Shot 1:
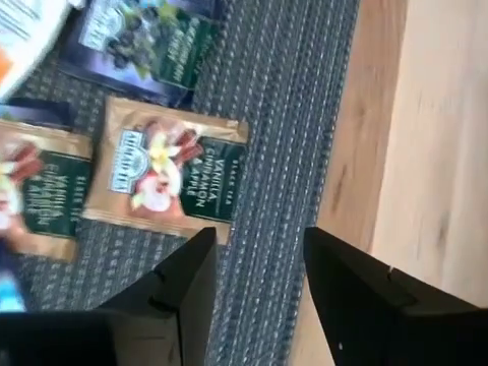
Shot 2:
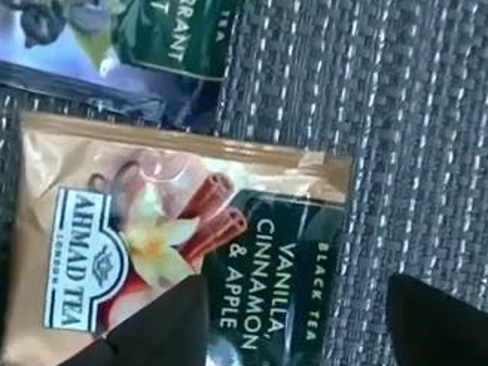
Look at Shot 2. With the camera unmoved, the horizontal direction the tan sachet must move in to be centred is right.
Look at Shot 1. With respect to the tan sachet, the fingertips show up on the right side of the frame.
